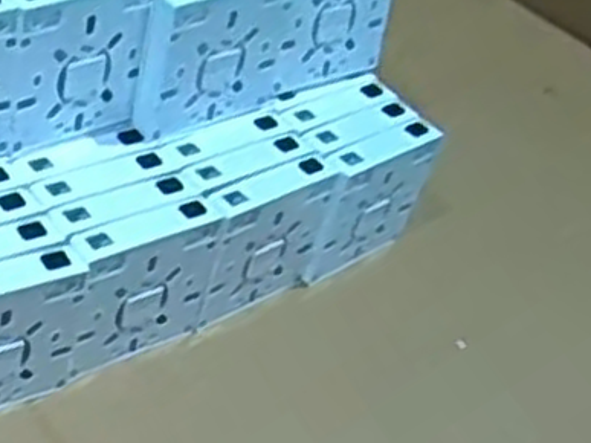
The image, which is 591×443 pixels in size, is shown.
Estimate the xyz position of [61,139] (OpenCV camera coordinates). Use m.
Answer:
(-0.127, -0.045, 0.576)

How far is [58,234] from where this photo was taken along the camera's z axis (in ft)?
1.70

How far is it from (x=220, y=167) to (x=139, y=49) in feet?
0.26

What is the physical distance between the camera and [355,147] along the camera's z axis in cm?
64.5

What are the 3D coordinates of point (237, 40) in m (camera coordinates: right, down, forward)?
(-0.033, -0.098, 0.596)

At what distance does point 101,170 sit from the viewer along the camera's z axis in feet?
1.86

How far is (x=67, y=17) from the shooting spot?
529 millimetres

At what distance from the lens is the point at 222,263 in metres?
0.59

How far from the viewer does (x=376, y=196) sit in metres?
0.67

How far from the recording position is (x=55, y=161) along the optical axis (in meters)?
0.56

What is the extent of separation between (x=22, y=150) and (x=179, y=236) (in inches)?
3.77

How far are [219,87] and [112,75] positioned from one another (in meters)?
0.07

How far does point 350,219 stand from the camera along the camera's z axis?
660 millimetres

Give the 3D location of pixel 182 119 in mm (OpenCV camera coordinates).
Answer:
(-64, -57, 606)

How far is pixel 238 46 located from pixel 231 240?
0.11 metres

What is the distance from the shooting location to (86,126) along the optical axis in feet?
1.91
